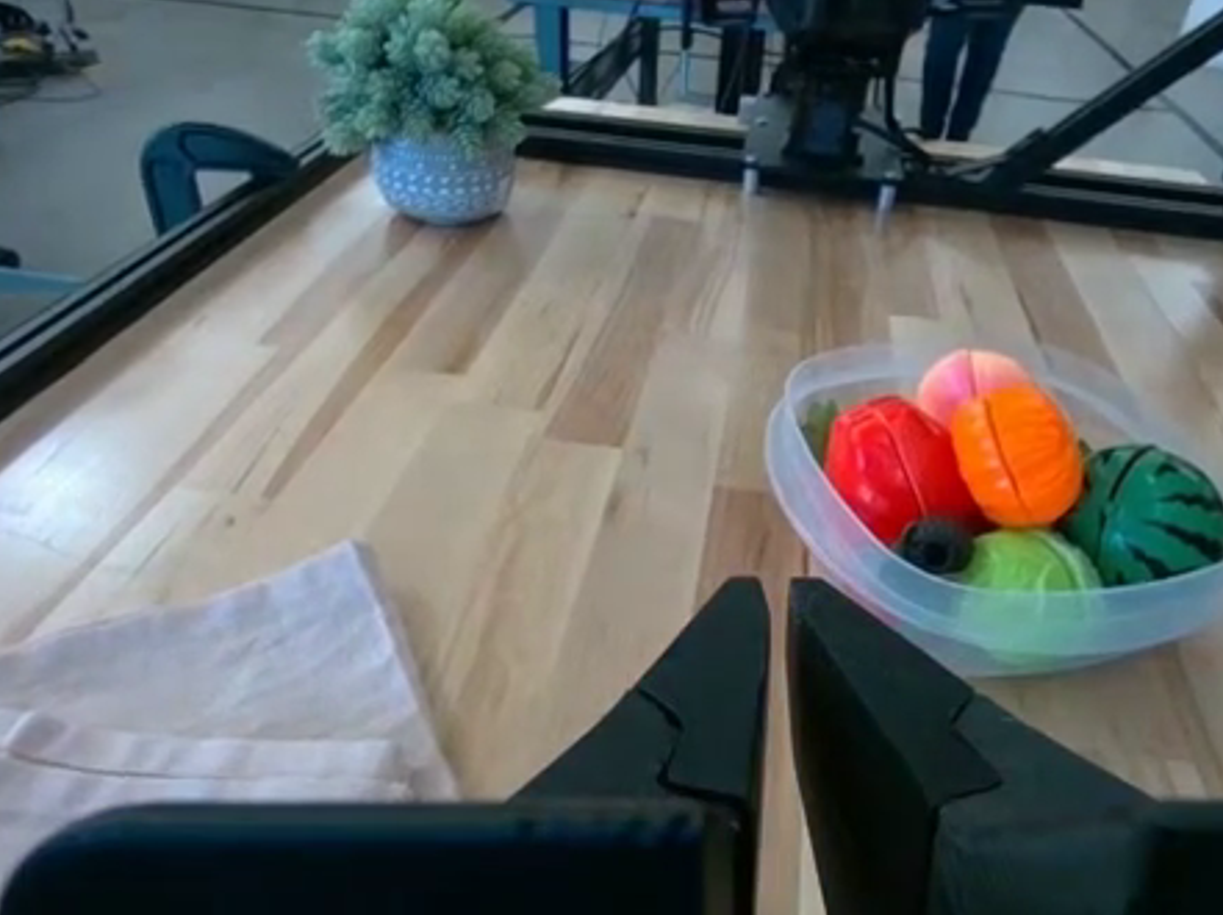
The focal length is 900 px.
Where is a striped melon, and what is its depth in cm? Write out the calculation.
Location: (1149, 525)
Edge pixels: (1063, 525), (1221, 499)
Size in the image = √((1221 - 1063)² + (525 - 499)²) = 160 px
Actual size ≈ 5.5 cm
Distance from the camera = focal length · actual size / size in the image = 900 · 5.5 / 160 = 30.9 cm
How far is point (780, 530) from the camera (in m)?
0.382
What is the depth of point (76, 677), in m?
0.272
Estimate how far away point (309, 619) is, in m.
0.313
